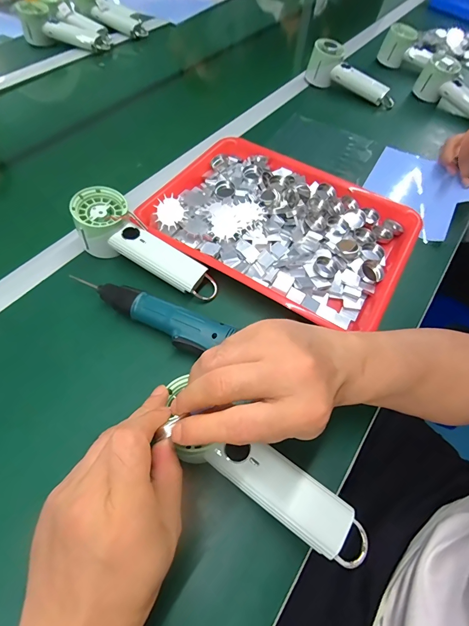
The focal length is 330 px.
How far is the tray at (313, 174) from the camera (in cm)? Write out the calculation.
Endpoints: (150, 195), (389, 302)
Actual span ≈ 35.8 cm
Apparent span = sqrt((389 - 150)^2 + (302 - 195)^2) = 262 px
Distance = focal length * actual span / apparent span = 330 * 35.8 / 262 = 45.1 cm
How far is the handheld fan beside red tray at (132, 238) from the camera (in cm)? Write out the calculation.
Endpoints: (79, 191), (208, 302)
Actual span ≈ 20.8 cm
Apparent span = sqrt((208 - 79)^2 + (302 - 191)^2) = 170 px
Distance = focal length * actual span / apparent span = 330 * 20.8 / 170 = 40.4 cm
